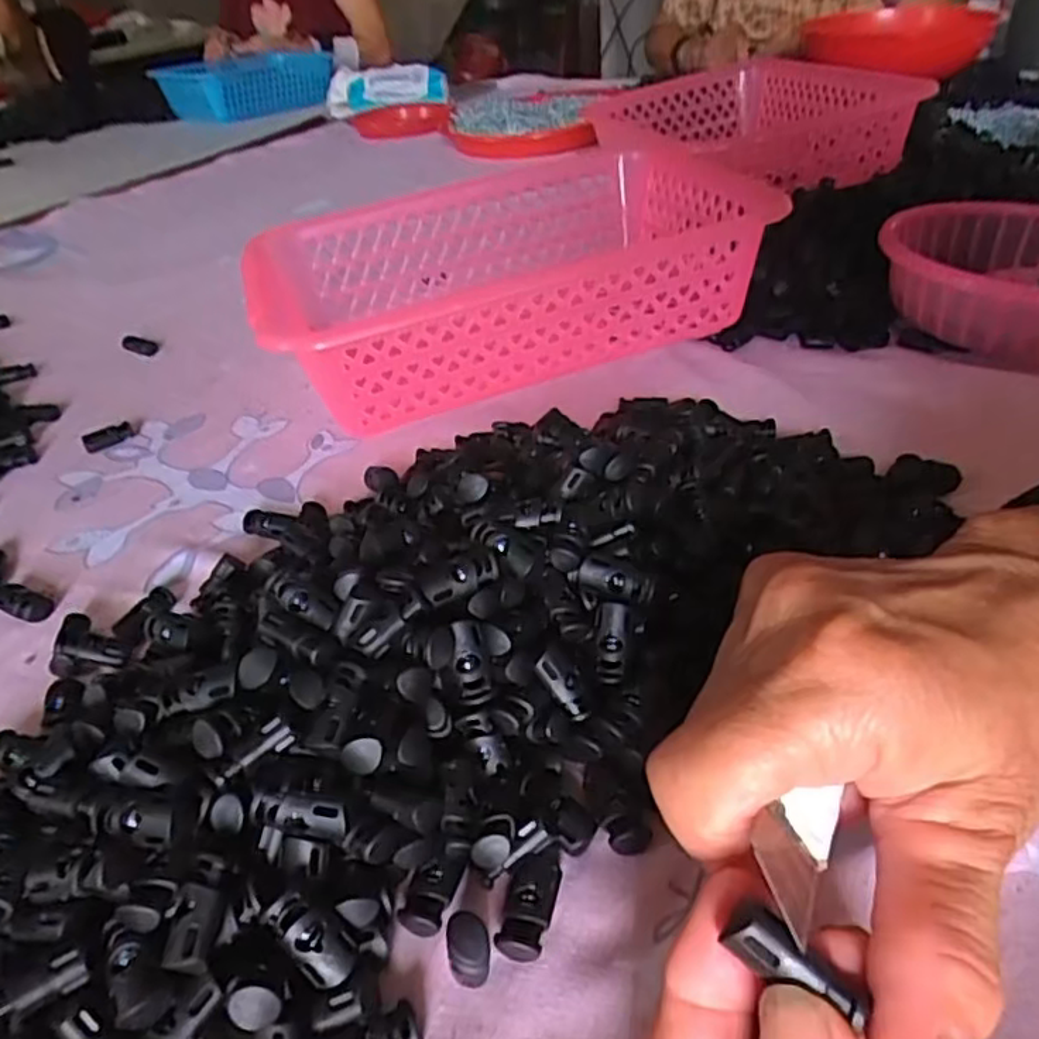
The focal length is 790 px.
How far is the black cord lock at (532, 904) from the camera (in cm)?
22.8
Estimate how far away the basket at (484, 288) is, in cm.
52.0
